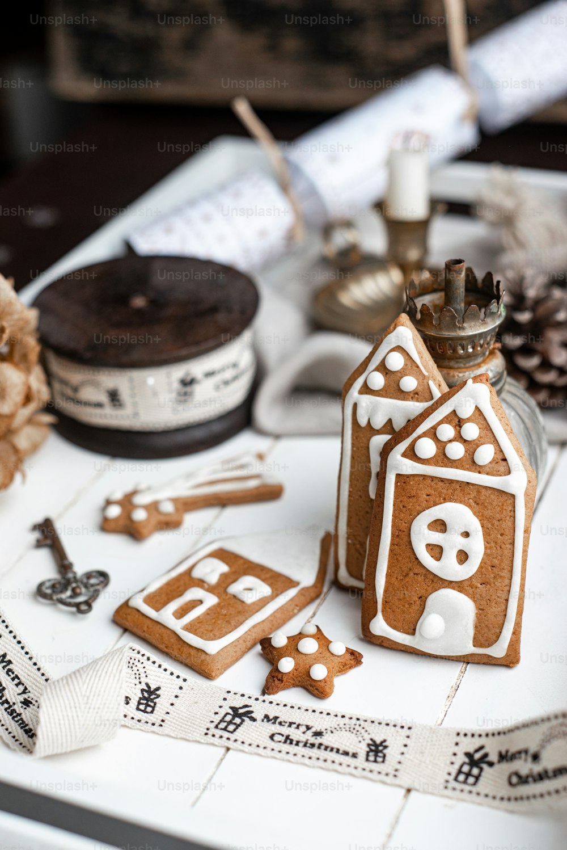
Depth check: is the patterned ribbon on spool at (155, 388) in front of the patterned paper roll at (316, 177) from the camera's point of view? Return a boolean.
True
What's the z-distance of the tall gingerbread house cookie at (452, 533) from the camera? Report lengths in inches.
Around 20.3 inches
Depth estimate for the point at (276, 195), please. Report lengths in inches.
Around 30.5 inches
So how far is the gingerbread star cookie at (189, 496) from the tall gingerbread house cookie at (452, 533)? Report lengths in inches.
Around 5.6 inches
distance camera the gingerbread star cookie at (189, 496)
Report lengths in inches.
Around 24.2 inches
